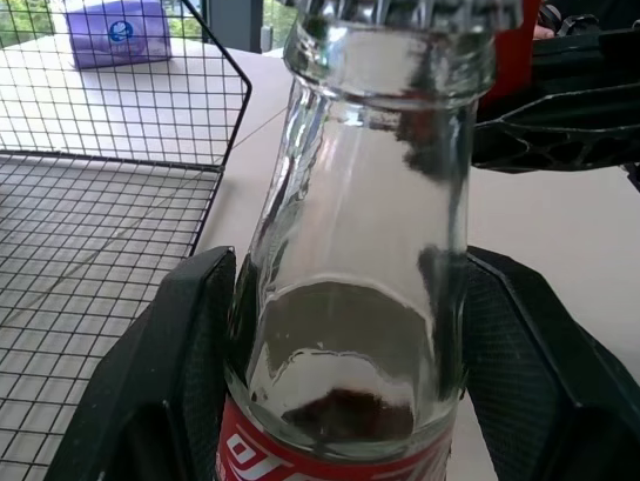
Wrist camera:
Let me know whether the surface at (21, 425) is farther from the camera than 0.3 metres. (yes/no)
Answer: No.
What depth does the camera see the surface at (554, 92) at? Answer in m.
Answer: 0.111 metres.
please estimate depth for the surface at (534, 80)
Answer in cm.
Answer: 11.3 centimetres.
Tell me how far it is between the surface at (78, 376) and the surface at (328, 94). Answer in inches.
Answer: 7.3 inches.
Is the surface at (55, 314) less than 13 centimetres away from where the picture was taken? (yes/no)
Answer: No.
